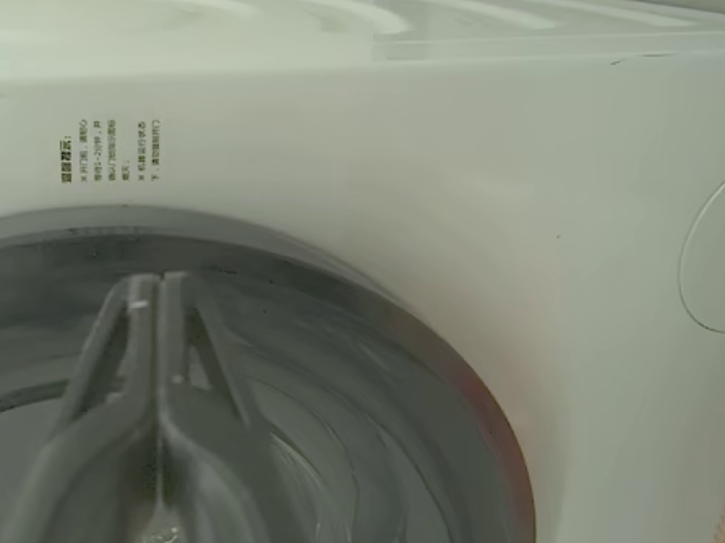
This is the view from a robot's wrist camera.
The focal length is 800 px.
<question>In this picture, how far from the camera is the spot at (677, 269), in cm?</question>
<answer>51.6 cm or so.</answer>
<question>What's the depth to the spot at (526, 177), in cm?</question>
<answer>Around 45.8 cm.</answer>
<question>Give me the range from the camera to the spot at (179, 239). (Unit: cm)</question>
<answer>It's 36.8 cm away.</answer>
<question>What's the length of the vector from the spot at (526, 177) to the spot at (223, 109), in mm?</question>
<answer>Roughly 173 mm in a straight line.</answer>
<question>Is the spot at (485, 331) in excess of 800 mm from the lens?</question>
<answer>No.</answer>
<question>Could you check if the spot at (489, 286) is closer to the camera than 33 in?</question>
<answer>Yes.</answer>
